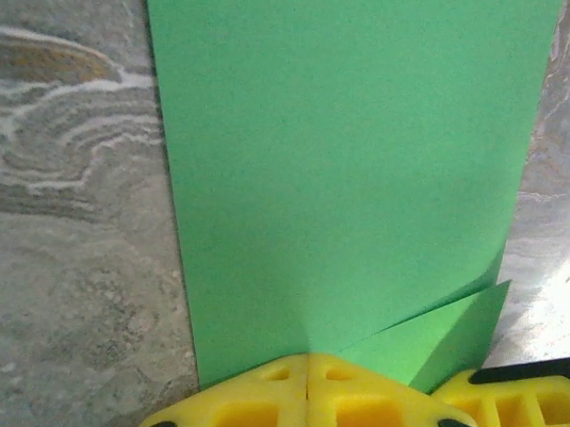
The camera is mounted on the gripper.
Please tell me the depth of the spot at pixel column 271, row 14 as seen from the camera. Reply in plain English.
The camera is 6.4 cm from the spot at pixel column 271, row 14.
Estimate the camera's range to the spot at pixel column 364, row 43. Reply in plain English.
Looks like 7.6 cm.
What's the distance between the spot at pixel column 455, row 416 and the spot at pixel column 472, row 227? Reply in plain English.
About 6.9 cm apart.
From this vantage point, how far off is the spot at pixel column 391, row 42? Reply in plain English.
Approximately 8.0 cm.
depth of the spot at pixel column 472, row 227
Reply in plain English.
That's 11.9 cm.
What's the front-to-back distance from the spot at pixel column 390, row 401 to the spot at pixel column 544, row 374, relative to the camera? Reply in plain English.
Roughly 5.0 cm farther from the camera.
Please determine how far apart the spot at pixel column 364, row 43 and the spot at pixel column 544, row 374 are. Reply in plain English.
Somewhere around 10.8 cm.
